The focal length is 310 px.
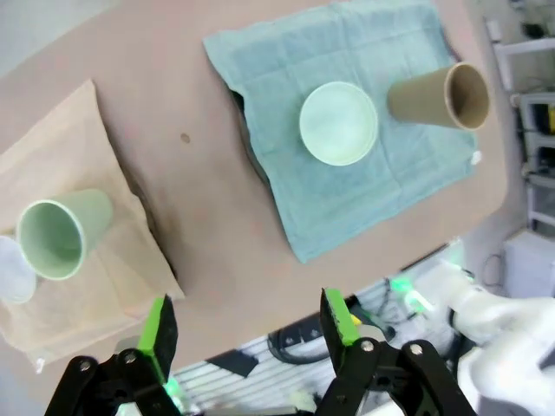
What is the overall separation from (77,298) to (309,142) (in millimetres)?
437

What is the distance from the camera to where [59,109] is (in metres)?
0.376

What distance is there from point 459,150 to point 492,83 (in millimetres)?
1581

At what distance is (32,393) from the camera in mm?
472

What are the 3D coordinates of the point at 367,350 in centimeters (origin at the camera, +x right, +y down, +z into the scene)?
(3.3, 4.7, 9.8)

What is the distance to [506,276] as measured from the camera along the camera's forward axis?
1851mm

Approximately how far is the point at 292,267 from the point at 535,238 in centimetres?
212.5

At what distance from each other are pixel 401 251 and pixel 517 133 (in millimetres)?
1859

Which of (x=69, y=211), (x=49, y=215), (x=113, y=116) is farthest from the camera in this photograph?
(x=113, y=116)

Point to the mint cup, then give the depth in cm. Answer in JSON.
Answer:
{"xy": [57, 237], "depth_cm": 33.1}

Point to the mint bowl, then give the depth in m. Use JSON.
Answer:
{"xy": [338, 123], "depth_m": 0.408}

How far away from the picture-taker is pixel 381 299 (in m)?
0.736

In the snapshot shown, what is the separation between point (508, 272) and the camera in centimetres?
182.5

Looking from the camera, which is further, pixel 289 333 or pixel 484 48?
pixel 484 48

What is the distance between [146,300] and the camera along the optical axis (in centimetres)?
44.9

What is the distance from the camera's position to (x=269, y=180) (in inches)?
17.20

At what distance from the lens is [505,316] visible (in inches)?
19.16

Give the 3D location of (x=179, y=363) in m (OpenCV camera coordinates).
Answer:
(-0.167, 0.271, 0.513)

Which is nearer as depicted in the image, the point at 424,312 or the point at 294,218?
the point at 294,218
